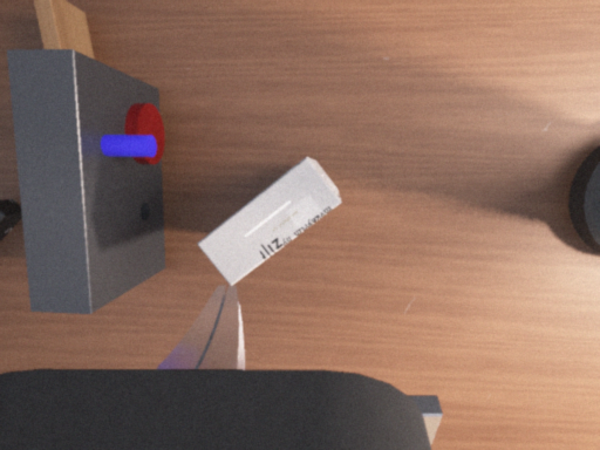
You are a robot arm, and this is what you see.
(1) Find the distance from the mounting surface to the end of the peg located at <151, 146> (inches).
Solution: 1.0
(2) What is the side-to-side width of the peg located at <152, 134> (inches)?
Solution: 1.5
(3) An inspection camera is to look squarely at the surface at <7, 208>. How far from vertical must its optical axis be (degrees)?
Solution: 89
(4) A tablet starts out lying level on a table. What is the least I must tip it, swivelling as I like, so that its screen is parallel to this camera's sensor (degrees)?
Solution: 10
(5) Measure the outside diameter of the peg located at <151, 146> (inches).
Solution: 0.5
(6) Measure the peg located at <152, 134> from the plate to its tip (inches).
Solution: 0.3
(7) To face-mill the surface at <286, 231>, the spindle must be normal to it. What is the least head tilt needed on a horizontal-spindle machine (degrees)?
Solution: 90
